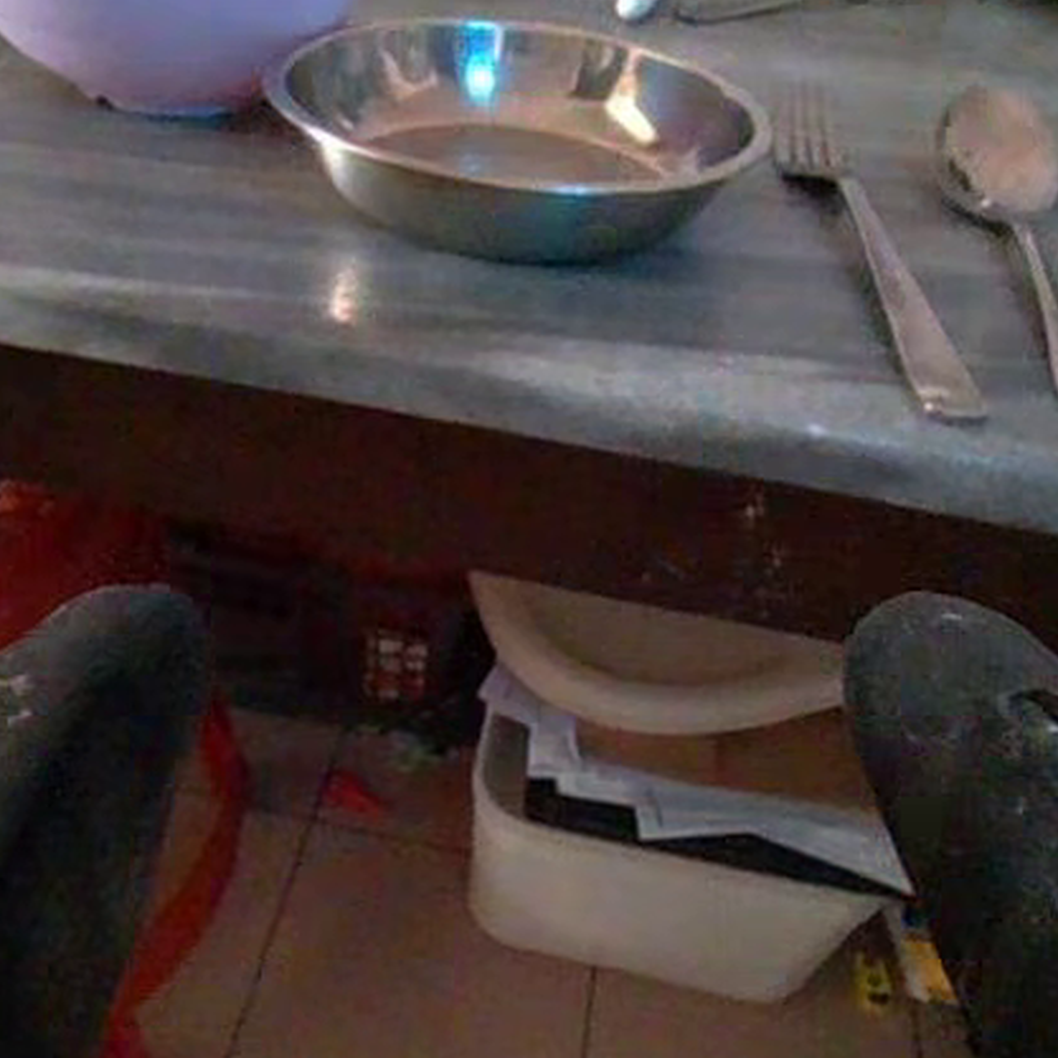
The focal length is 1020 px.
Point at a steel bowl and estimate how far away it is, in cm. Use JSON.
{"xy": [536, 143], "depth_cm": 32.9}
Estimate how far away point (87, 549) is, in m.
0.564
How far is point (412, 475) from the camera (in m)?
0.271
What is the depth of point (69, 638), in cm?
8.2
